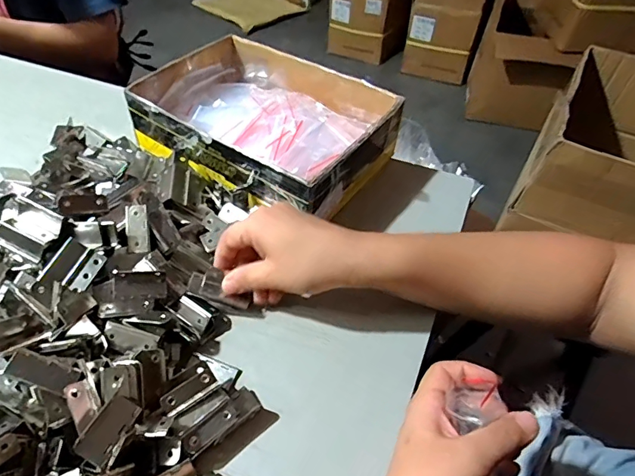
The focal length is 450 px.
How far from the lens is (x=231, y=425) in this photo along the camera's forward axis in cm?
30.8

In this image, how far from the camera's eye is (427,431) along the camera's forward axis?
0.276 metres

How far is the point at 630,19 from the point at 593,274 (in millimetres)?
1627

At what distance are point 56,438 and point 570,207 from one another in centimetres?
62.0

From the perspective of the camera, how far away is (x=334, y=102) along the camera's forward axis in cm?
53.7

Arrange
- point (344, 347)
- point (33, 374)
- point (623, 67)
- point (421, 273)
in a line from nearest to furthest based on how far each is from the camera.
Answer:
point (33, 374), point (421, 273), point (344, 347), point (623, 67)

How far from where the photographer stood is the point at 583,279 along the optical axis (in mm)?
333

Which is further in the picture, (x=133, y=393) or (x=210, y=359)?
(x=210, y=359)

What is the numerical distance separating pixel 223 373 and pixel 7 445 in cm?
14.6

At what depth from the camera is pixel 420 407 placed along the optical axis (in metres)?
0.293

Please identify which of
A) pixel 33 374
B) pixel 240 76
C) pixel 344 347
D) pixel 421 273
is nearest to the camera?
pixel 33 374

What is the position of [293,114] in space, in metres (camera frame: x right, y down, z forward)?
(-0.027, -0.137, 0.503)

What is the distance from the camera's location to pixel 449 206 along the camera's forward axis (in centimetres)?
49.3

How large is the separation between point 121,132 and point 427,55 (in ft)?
6.269

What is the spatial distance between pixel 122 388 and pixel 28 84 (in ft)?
1.730

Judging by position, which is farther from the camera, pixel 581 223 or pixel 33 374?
pixel 581 223

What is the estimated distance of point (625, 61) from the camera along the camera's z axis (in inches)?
29.43

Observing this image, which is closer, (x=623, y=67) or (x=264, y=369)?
(x=264, y=369)

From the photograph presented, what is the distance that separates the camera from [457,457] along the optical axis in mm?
251

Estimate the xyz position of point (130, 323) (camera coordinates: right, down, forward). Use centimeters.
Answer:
(-14.2, 6.5, 33.1)

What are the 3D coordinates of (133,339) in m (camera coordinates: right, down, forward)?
(-0.138, 0.076, 0.326)

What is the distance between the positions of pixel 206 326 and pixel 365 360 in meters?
0.133

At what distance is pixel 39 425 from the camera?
261 mm
